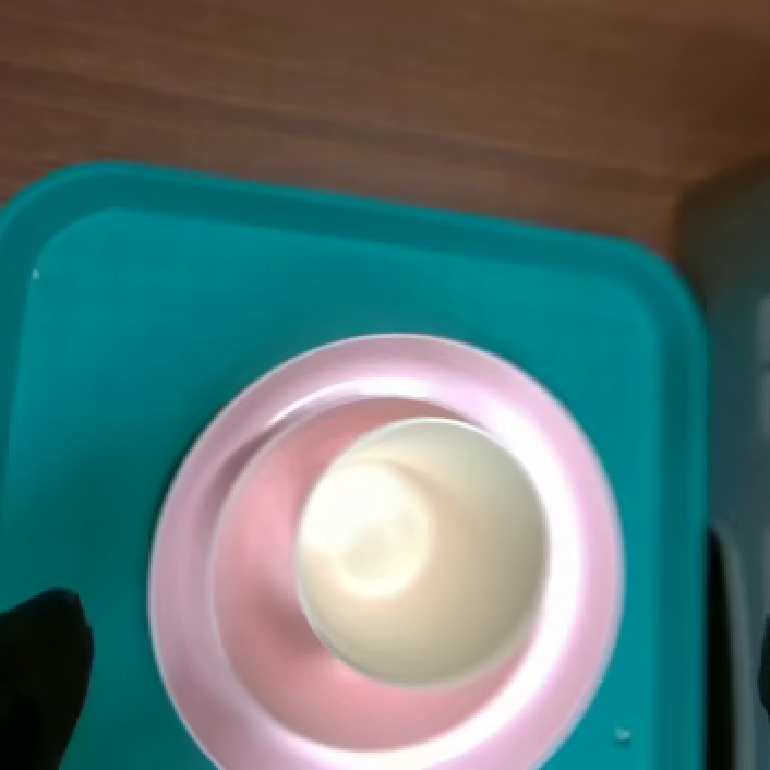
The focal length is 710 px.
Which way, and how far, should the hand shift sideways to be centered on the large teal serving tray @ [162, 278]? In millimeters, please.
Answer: 106 to the left
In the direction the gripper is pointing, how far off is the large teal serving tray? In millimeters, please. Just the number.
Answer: 200
